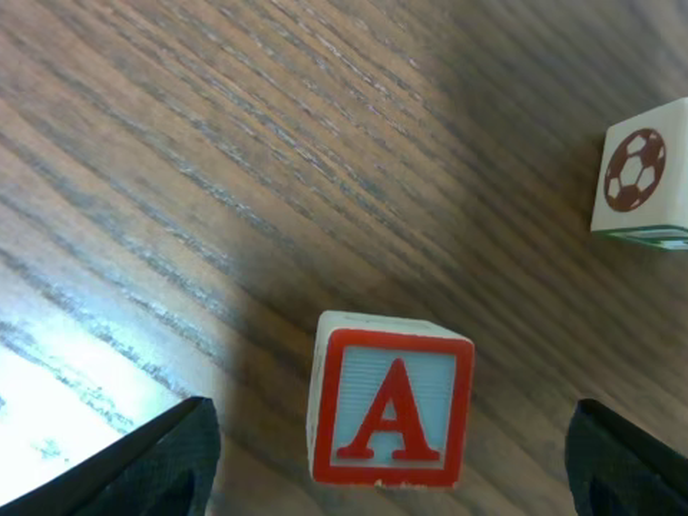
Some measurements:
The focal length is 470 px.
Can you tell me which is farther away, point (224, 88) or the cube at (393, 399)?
point (224, 88)
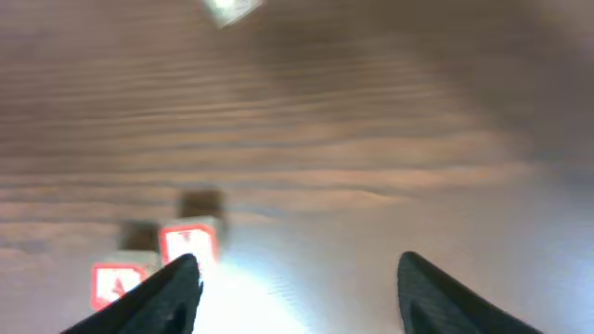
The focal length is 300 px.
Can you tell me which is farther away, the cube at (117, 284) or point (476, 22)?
point (476, 22)
